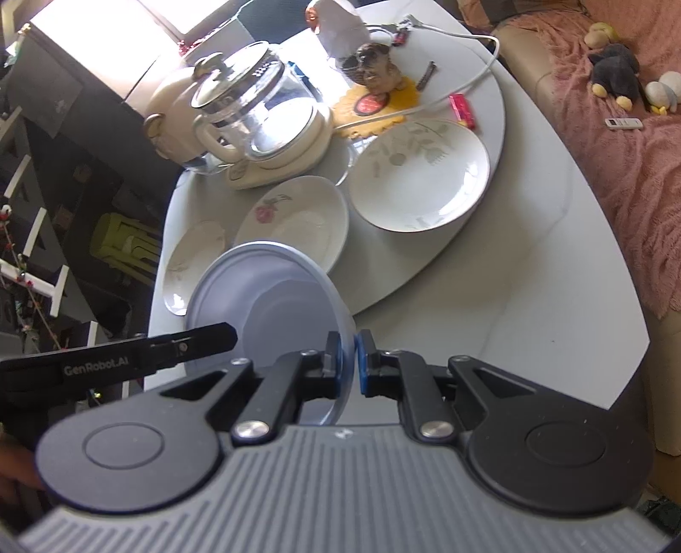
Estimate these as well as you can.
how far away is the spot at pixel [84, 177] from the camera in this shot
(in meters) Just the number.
1.647
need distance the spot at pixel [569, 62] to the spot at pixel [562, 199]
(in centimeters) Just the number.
94.6
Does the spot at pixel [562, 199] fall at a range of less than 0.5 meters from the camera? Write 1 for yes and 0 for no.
1
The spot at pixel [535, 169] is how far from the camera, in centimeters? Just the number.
35.2
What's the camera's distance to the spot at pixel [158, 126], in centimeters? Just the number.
52.0
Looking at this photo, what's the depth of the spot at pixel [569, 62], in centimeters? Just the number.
74.8
